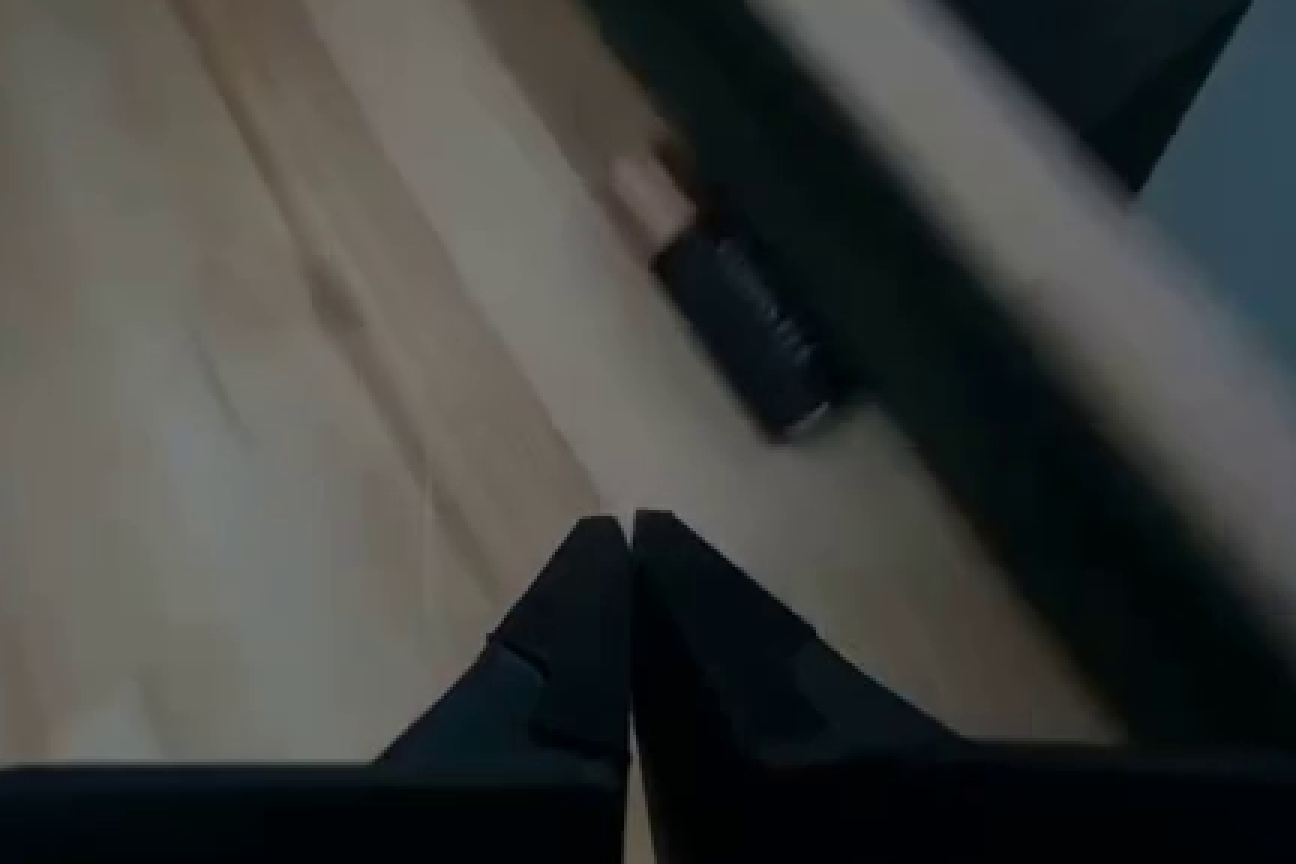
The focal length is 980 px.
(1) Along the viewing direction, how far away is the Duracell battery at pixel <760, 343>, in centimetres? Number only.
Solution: 14.0
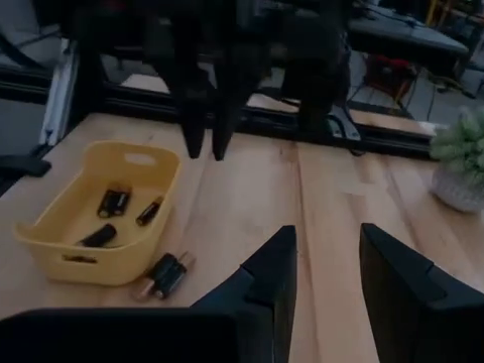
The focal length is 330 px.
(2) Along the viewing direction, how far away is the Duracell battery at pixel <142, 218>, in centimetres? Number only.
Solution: 34.9
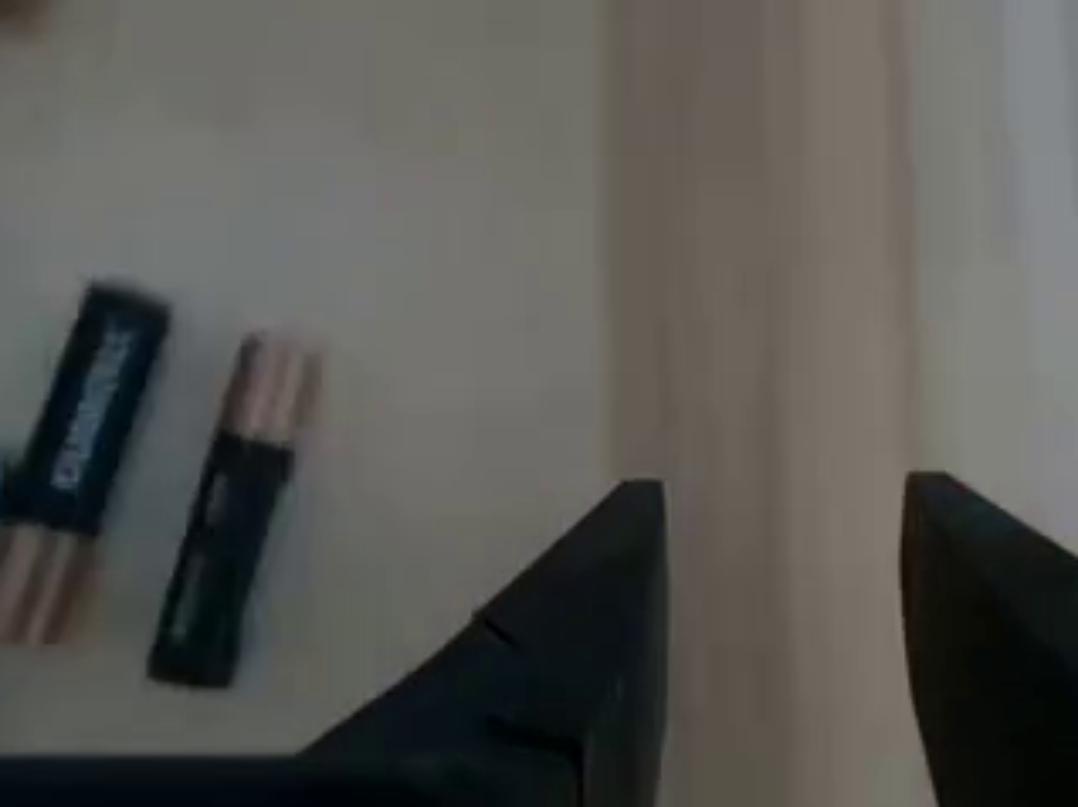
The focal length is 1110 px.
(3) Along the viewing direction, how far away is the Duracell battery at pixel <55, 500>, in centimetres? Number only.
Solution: 12.5
